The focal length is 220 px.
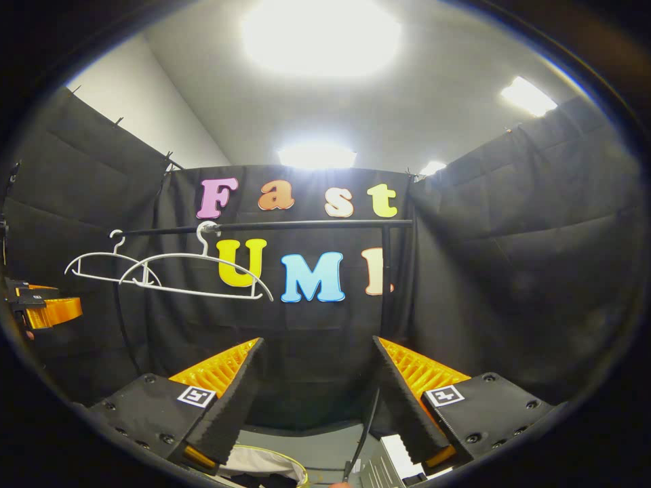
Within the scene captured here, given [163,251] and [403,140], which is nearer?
[163,251]

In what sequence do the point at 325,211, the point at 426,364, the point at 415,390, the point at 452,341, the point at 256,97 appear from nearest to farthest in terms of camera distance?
the point at 415,390 → the point at 426,364 → the point at 452,341 → the point at 325,211 → the point at 256,97

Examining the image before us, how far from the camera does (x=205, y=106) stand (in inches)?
72.47

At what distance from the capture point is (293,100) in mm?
1959

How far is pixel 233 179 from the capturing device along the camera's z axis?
1.331 m

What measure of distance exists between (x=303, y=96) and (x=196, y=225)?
1974mm

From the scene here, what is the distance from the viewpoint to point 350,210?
1.318 meters

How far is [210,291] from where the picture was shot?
106.6 centimetres

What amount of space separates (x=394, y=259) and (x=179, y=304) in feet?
4.195

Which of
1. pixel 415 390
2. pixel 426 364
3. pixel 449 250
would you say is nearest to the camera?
pixel 415 390

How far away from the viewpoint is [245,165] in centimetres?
139.2

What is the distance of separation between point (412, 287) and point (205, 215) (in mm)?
1344

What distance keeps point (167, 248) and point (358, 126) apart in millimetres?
2618

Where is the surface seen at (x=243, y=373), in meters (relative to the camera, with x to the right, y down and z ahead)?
(-0.048, 0.086, 0.100)

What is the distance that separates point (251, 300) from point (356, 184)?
1038 mm

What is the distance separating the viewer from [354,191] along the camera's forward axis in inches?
54.02

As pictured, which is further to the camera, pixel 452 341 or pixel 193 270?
pixel 193 270

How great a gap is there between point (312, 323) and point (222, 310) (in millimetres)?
492

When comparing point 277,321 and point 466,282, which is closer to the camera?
point 466,282

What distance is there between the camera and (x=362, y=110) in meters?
2.111

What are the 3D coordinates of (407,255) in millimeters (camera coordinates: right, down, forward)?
(474, 76, 1198)

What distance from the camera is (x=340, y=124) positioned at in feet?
7.877

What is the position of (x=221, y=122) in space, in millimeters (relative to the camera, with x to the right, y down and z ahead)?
(-1350, -1836, 2197)
